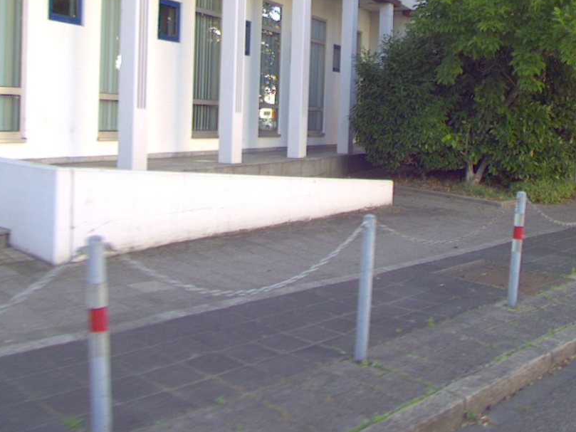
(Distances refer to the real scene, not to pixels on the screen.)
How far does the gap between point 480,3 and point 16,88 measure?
693 centimetres

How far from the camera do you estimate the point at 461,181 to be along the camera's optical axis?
539 inches

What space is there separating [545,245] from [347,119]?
23.4 ft

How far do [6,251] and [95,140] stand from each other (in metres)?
4.09

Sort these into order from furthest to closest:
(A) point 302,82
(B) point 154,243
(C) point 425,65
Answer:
(A) point 302,82 → (C) point 425,65 → (B) point 154,243

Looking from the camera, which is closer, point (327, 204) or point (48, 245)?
point (48, 245)

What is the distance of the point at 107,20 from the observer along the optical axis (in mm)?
10174

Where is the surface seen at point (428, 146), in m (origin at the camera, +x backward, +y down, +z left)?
(-13.05, -1.25, -2.58)

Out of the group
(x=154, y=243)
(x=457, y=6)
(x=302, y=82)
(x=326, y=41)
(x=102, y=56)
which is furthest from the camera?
(x=326, y=41)

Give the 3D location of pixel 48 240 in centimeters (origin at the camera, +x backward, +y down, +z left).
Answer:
(-603, 20, 205)

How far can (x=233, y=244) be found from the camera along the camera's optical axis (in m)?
7.33

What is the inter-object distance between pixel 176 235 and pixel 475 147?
311 inches

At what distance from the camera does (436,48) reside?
1332cm

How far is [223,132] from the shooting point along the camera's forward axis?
35.7ft

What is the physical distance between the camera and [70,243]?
19.9 feet

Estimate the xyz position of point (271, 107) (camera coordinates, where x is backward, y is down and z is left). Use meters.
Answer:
(-14.96, -2.25, 0.35)

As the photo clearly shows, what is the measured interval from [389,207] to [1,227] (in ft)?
20.4

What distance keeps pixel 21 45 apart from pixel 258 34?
6.01 m

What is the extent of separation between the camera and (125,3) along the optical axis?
335 inches

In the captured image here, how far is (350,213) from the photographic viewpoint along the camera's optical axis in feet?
32.3

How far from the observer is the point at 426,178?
13.9 m

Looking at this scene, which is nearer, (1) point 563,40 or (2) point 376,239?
(2) point 376,239

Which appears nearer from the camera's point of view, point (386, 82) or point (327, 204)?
point (327, 204)
